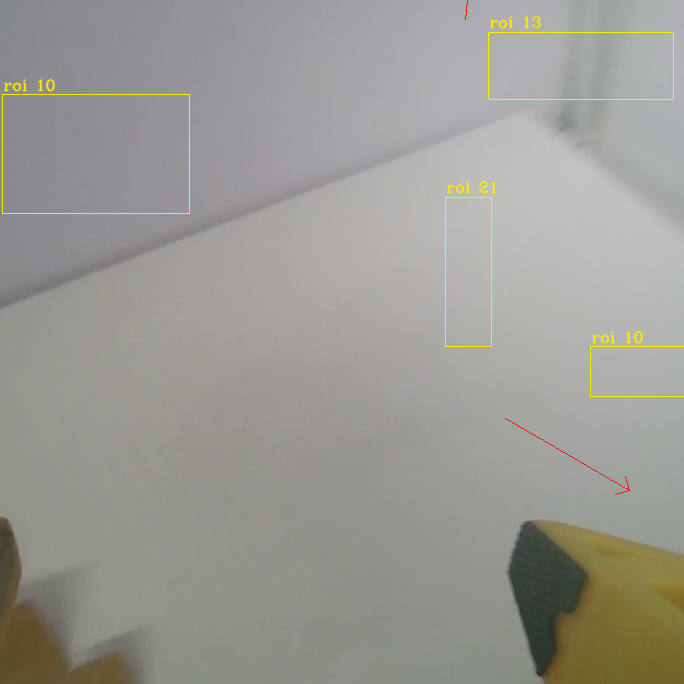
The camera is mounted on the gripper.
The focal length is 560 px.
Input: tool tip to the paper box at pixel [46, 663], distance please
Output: Around 0.273 meters, I'd say.
